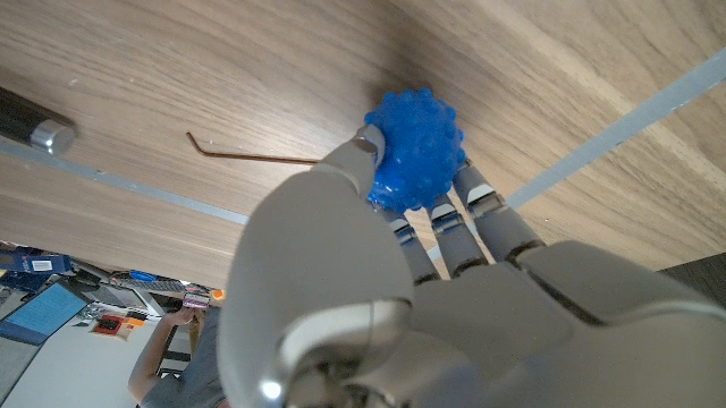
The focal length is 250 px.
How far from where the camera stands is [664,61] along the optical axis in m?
0.111

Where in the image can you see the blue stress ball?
[416,149]

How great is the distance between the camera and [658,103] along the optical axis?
0.126 meters
